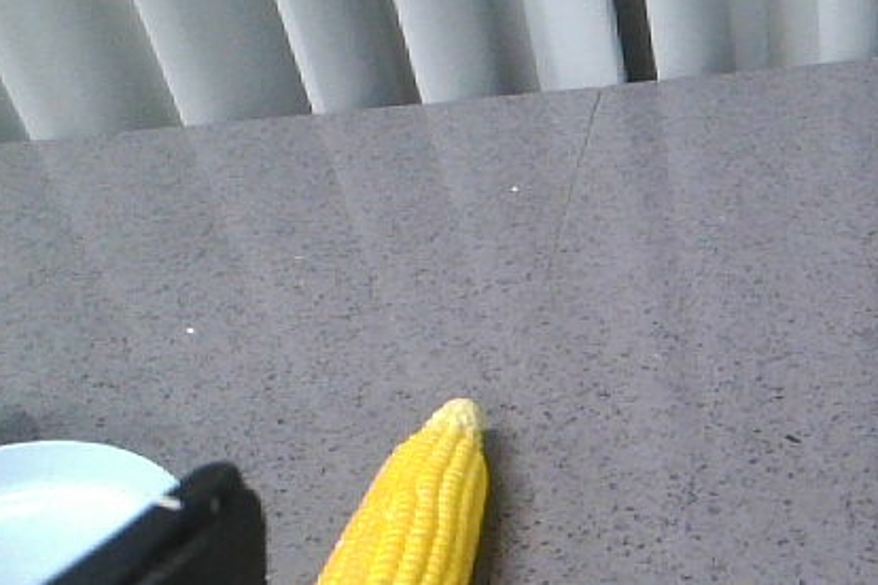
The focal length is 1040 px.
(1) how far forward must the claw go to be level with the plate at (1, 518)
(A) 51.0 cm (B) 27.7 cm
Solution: B
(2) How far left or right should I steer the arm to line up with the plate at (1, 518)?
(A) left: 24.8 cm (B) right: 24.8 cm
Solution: A
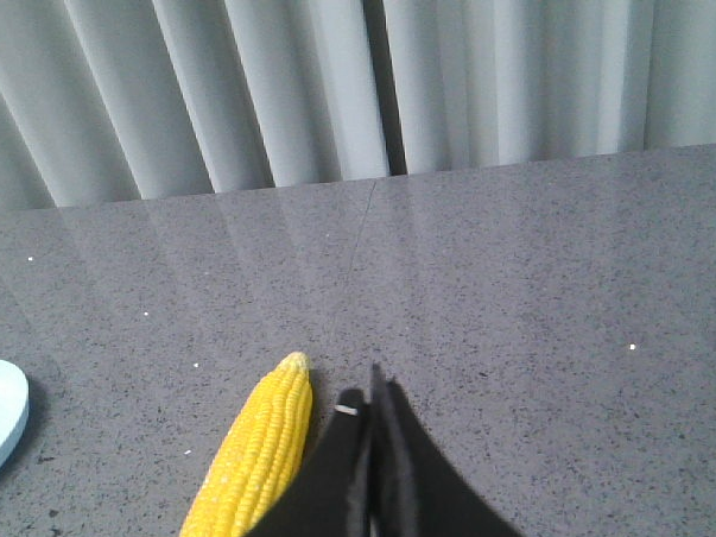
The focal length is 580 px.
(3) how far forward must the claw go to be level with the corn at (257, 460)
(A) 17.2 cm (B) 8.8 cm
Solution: A
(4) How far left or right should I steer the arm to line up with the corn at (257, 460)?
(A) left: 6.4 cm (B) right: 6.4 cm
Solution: A
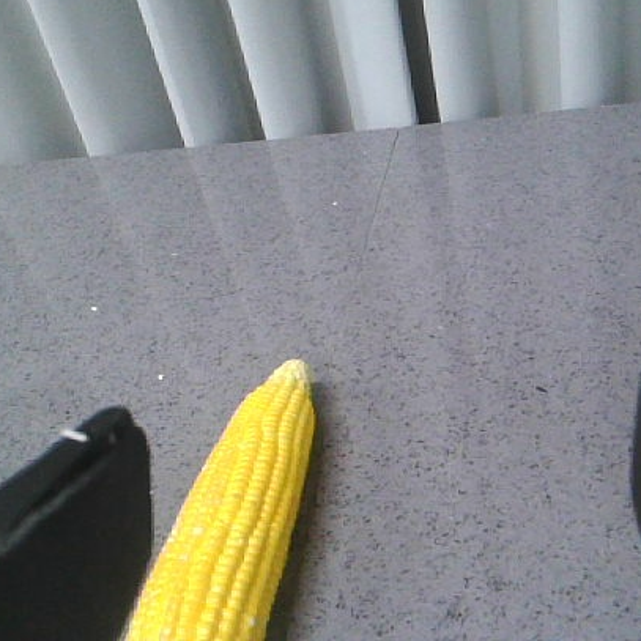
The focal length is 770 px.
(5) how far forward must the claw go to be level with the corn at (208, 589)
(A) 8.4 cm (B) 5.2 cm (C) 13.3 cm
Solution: C
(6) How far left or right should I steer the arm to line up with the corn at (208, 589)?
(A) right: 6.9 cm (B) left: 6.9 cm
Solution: B
